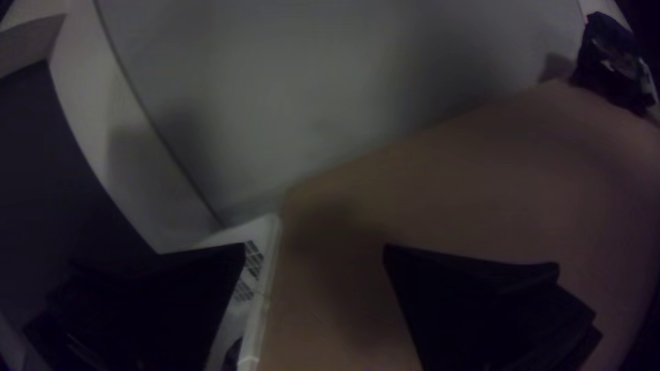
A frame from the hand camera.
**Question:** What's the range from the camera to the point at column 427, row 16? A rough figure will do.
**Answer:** 18in

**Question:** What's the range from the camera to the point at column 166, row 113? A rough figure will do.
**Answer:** 26in

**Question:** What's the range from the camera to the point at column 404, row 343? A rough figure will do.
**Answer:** 7in

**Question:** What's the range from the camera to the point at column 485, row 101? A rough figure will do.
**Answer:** 22in

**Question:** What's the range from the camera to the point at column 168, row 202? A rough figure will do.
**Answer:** 34in

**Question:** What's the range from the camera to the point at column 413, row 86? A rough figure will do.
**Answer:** 22in

